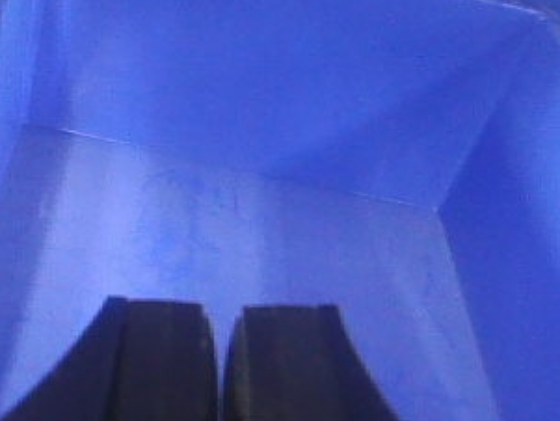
**Question:** What is the distance between the spot at pixel 190,30 and the spot at pixel 490,10, measured point to point?
(A) 8.9 cm
(B) 18.4 cm
(C) 2.1 cm
(D) 4.3 cm
**Answer:** B

**Question:** What is the distance between the spot at pixel 248,295 and the spot at pixel 15,183, measured point to point?
(A) 10.5 cm
(B) 16.0 cm
**Answer:** B

**Question:** What is the distance between the spot at pixel 123,237 and the spot at pixel 280,94, measured point to point?
(A) 29.2 cm
(B) 14.0 cm
**Answer:** B

**Question:** Report the depth value at the spot at pixel 272,90.
(A) 98.4 cm
(B) 162.7 cm
(C) 59.5 cm
(D) 269.2 cm
**Answer:** C

**Question:** Tell me if the spot at pixel 15,183 is beyond 27 cm from the camera.
(A) Yes
(B) No
**Answer:** A

**Question:** Determine whether the spot at pixel 190,30 is positioned at a distance of less than 40 cm from the camera.
(A) Yes
(B) No
**Answer:** B

